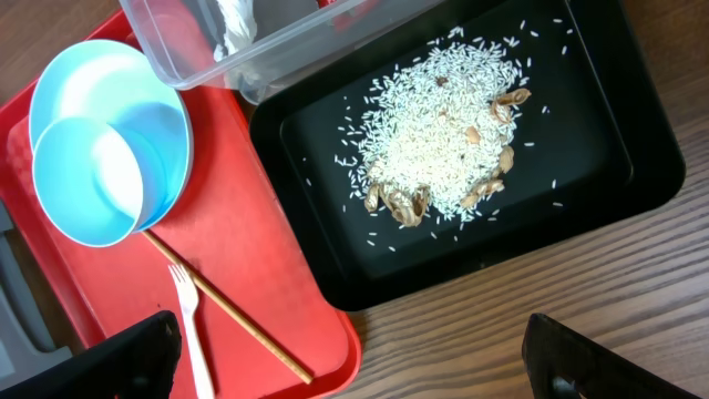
the red tray near x=225, y=227 lateral offset from the gripper axis (centimetres; use signs: + is right):
-12.5
lateral correction for the white plastic fork (centimetres; count right as positive):
-17.1
fingertips → the black tray near x=606, y=150 (centimetres):
27.2
estimated depth of the red tray near x=225, y=227 (centimetres):
35.2
TCP approach distance the white plastic fork (centimetres):
22.2
